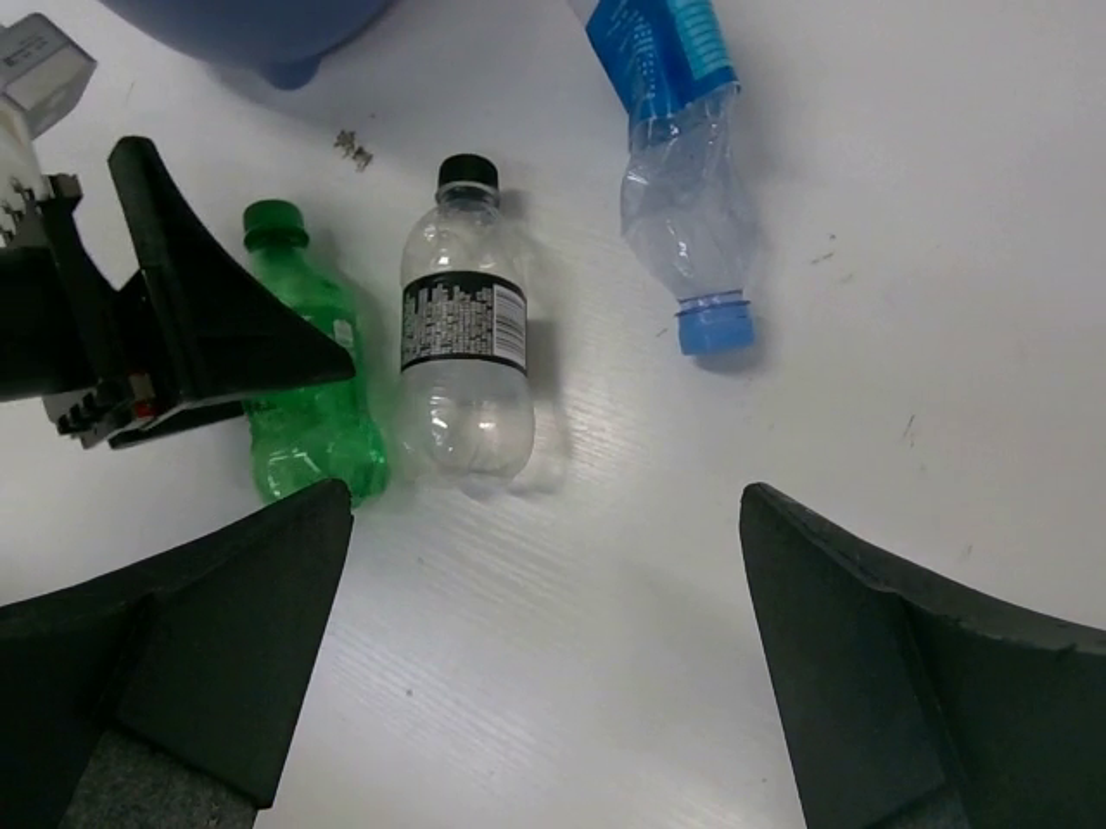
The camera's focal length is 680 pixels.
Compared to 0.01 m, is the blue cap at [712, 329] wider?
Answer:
Yes
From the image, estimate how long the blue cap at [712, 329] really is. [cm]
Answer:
Approx. 3.0 cm
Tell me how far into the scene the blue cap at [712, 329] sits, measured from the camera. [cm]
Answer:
Approx. 28.9 cm
